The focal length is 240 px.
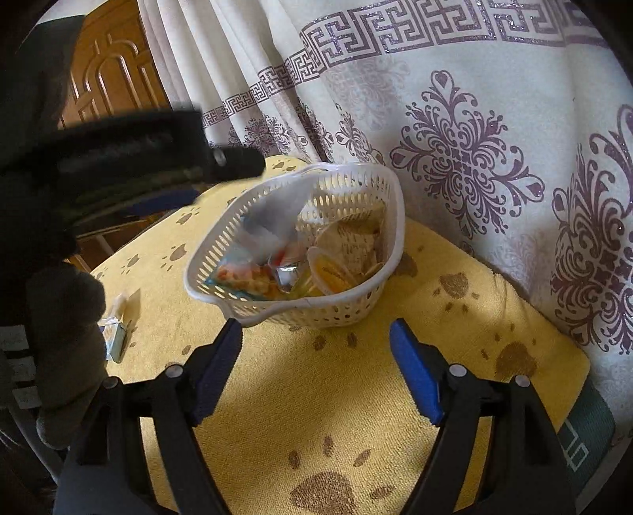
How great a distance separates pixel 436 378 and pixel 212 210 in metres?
0.47

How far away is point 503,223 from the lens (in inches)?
5.71

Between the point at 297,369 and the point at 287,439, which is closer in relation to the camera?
the point at 287,439

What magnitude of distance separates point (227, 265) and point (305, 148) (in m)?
0.29

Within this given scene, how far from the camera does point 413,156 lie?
19.5cm

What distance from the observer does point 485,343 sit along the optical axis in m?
0.12

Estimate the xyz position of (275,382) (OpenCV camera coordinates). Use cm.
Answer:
(-2.8, 9.1, 16.3)

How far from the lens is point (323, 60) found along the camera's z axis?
0.16m

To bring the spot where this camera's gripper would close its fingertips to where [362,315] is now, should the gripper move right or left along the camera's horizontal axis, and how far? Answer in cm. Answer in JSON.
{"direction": "right", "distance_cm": 3.1}

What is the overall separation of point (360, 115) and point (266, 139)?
1.660ft

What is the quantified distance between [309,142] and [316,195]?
184mm

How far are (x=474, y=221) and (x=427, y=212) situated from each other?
0.06m

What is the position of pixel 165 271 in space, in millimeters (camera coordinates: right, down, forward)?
(-235, 20, 333)

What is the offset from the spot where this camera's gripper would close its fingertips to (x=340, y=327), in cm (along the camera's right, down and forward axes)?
(1.9, 1.6, 5.5)

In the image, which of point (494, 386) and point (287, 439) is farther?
point (287, 439)

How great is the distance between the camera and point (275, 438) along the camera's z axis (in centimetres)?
13.0

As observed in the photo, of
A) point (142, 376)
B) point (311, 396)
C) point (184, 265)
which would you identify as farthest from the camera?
point (184, 265)

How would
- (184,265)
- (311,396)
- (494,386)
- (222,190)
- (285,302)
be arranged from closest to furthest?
(494,386) → (285,302) → (311,396) → (184,265) → (222,190)

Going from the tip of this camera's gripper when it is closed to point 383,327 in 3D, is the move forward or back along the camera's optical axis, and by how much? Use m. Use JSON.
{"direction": "forward", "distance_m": 0.040}

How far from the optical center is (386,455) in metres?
0.10

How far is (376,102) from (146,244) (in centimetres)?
51.8

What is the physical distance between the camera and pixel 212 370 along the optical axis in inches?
3.09

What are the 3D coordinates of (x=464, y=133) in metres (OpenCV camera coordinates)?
(0.110, -0.092, 0.135)

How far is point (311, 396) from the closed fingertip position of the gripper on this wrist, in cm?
6.0

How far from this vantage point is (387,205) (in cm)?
20.3

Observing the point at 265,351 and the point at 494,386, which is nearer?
the point at 494,386

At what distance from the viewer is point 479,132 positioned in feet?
0.40
